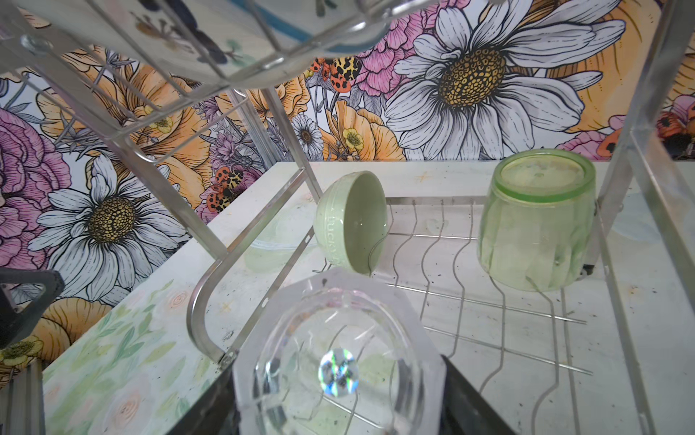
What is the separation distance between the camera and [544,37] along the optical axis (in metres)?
0.331

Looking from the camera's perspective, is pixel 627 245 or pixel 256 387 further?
pixel 627 245

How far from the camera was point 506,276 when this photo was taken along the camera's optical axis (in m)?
0.221

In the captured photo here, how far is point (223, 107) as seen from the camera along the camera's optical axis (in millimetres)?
730

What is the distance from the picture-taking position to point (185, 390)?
1.102ft

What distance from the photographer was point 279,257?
46.8 cm

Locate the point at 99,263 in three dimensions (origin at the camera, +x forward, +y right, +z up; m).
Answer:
(0.570, -0.564, -0.071)

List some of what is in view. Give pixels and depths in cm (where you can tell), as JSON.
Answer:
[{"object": "green tumbler", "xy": [538, 222], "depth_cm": 18.1}, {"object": "pale green bowl", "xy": [353, 222]}]

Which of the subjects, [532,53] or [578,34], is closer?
[578,34]

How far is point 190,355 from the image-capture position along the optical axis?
37.7cm

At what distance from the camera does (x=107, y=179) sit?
558mm

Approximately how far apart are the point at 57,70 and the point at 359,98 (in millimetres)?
488

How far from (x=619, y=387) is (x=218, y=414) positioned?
0.298 metres

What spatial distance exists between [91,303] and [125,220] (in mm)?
193

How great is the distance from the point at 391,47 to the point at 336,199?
1.174ft

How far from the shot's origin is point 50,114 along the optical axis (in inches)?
19.00

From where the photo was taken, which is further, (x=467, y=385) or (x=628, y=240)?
(x=628, y=240)

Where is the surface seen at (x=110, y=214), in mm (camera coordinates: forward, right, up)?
(572, -540, 37)
